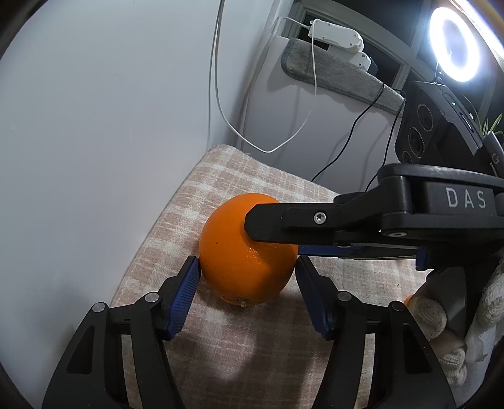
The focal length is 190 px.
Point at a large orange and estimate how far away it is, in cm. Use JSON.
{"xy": [245, 271], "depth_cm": 10.0}
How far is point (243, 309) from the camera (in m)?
0.133
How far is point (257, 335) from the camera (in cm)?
12.0
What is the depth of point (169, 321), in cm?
6.4
